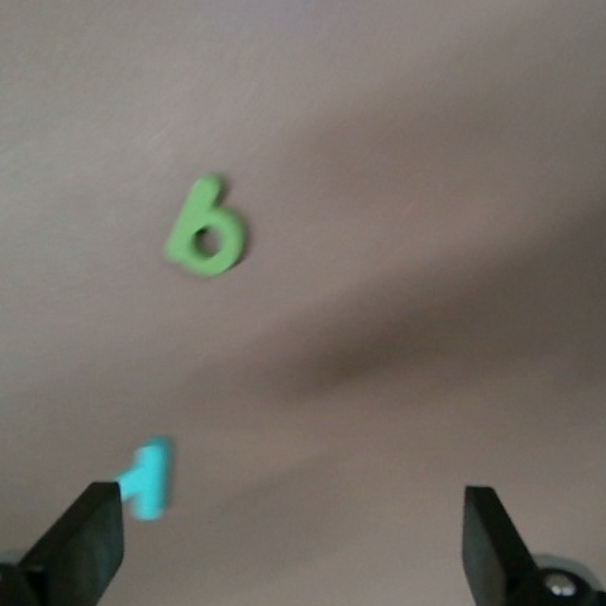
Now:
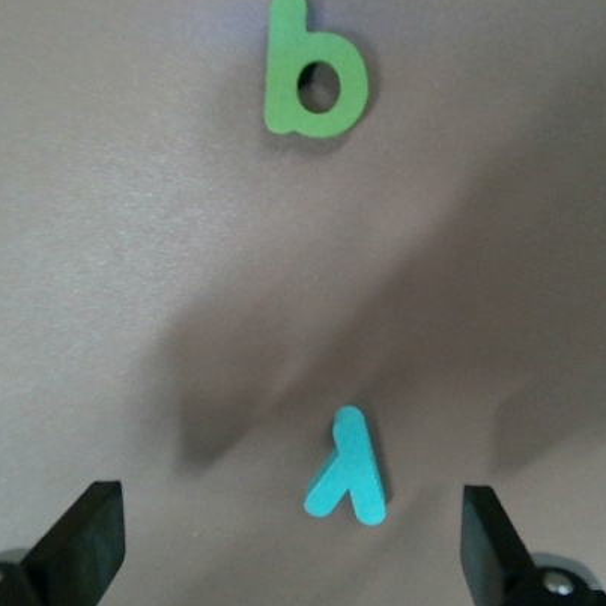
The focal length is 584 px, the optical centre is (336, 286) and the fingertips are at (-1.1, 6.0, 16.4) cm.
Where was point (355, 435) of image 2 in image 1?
[158, 456]
